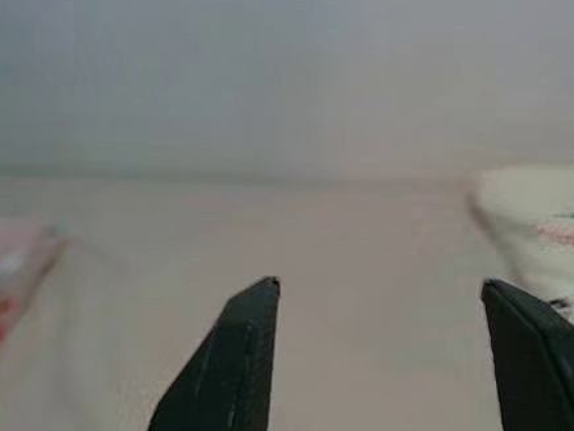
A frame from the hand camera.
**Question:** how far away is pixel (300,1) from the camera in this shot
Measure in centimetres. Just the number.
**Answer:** 92.3

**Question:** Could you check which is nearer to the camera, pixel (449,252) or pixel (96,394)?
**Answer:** pixel (96,394)

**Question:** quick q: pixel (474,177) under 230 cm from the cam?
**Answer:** Yes.

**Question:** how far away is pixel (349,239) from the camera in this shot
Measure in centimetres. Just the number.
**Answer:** 87.4

